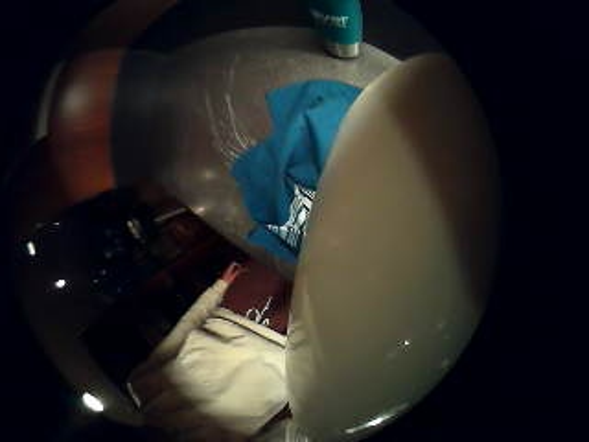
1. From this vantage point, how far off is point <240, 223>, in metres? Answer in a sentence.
The camera is separated from point <240, 223> by 0.431 m.
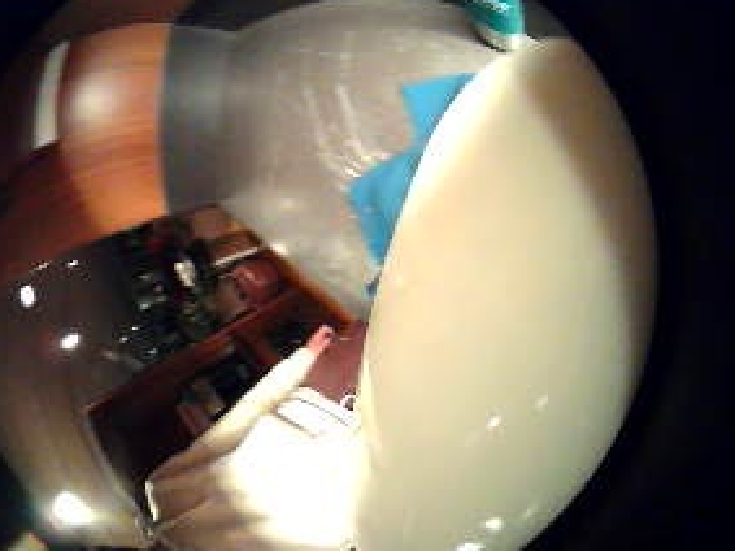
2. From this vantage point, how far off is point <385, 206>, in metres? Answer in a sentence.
The camera is separated from point <385, 206> by 0.295 m.
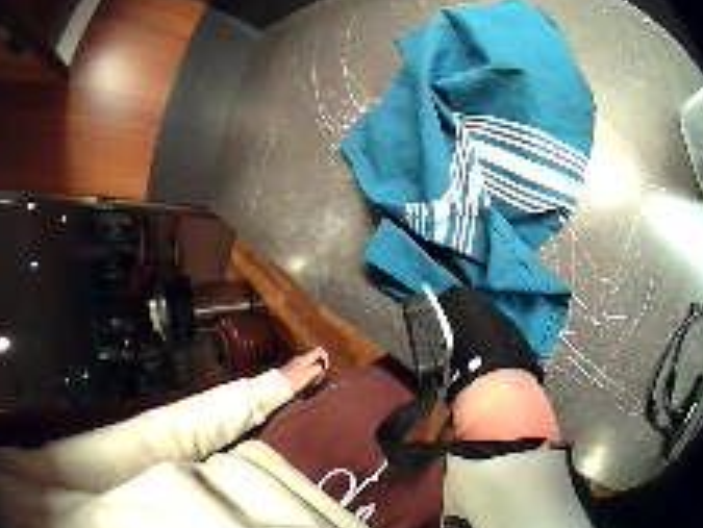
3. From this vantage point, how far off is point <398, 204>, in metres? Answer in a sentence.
The camera is separated from point <398, 204> by 0.249 m.
